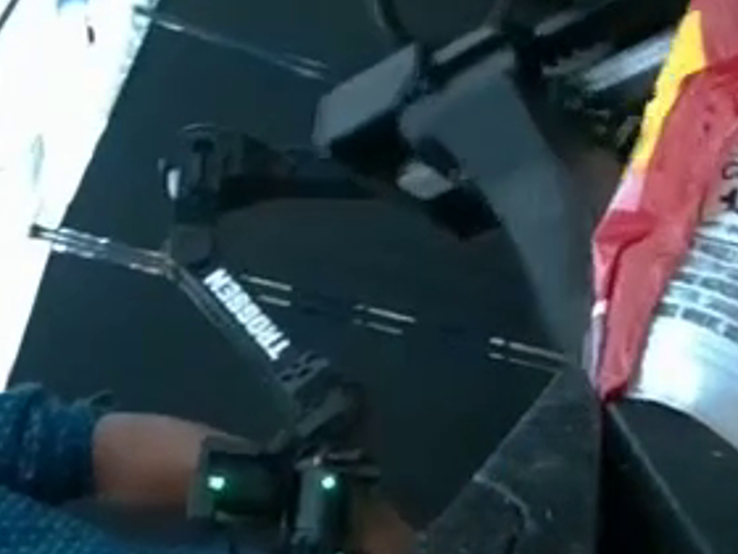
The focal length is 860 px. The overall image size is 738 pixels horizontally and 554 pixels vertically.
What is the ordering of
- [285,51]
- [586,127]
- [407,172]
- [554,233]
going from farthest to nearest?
1. [285,51]
2. [407,172]
3. [586,127]
4. [554,233]

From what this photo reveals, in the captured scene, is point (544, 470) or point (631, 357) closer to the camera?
point (544, 470)

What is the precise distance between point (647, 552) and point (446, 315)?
2851mm

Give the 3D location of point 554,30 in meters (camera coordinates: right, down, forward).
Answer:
(0.038, -0.051, 0.171)

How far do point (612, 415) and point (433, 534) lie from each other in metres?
0.031

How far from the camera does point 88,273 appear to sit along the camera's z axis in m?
2.467

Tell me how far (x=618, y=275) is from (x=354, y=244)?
2.865 m

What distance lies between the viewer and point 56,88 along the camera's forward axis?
9.875 ft

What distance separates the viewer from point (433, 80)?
181mm

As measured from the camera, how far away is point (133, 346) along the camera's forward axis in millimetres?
2398

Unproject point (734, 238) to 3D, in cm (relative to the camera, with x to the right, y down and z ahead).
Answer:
(4.5, -0.5, 10.1)

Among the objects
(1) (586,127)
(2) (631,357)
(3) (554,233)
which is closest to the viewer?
(2) (631,357)

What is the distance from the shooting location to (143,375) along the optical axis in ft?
7.774

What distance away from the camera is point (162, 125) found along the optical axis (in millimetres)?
2697

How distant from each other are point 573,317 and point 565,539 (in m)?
0.087

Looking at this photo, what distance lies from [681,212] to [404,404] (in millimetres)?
2710

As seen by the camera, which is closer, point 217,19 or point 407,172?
point 407,172

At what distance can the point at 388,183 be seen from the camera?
0.699ft

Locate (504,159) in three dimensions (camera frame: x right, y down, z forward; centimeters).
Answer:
(2.7, -2.3, 16.4)

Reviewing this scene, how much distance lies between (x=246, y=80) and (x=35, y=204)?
2.463 ft

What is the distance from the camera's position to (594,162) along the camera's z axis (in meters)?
0.168

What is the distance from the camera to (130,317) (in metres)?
2.428

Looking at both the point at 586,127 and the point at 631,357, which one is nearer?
the point at 631,357
